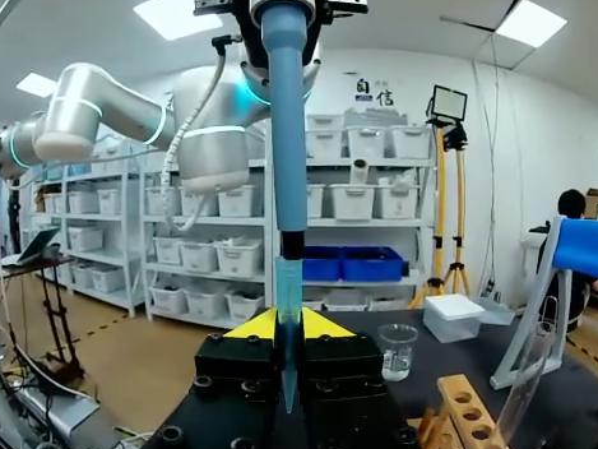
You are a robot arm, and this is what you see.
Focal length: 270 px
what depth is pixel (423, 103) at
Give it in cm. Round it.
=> It's roughly 217 centimetres from the lens.
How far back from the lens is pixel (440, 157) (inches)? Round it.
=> 62 inches.
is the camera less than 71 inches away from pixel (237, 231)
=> no
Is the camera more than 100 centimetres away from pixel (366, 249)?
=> yes
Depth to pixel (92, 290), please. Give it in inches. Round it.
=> The camera is 89 inches from pixel (92, 290).
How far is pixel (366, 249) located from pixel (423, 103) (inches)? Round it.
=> It's about 58 inches.
